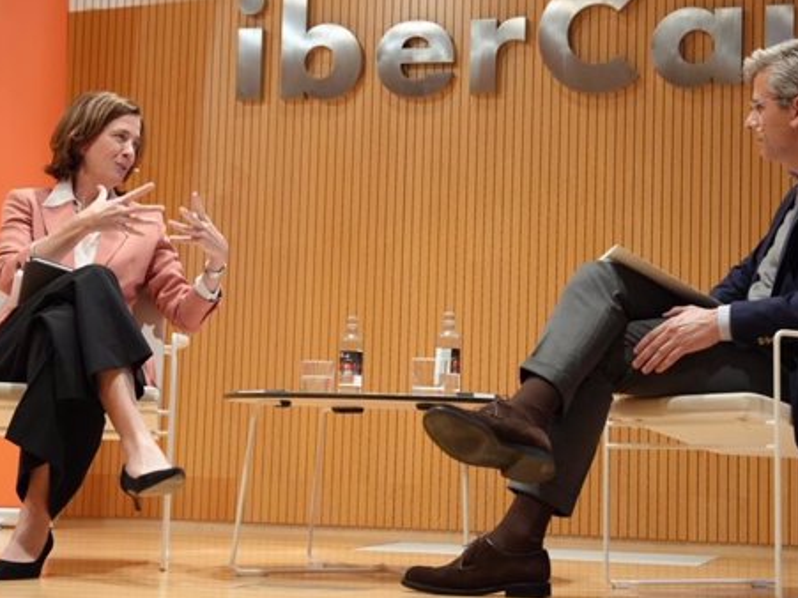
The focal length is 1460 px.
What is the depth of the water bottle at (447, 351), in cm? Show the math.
Edges: (449, 309), (447, 393)
Physical size ~ 24.3 cm
Size in the image = sqrt((449 - 447)**2 + (393 - 309)**2) = 84 px
Depth = focal length * physical size / size in the image = 1460 * 24.3 / 84 = 422.4 cm
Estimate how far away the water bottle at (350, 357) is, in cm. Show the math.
Edges: (352, 314), (350, 391)
Physical size ~ 21.8 cm
Size in the image = sqrt((352 - 350)**2 + (391 - 314)**2) = 77 px
Depth = focal length * physical size / size in the image = 1460 * 21.8 / 77 = 413.4 cm
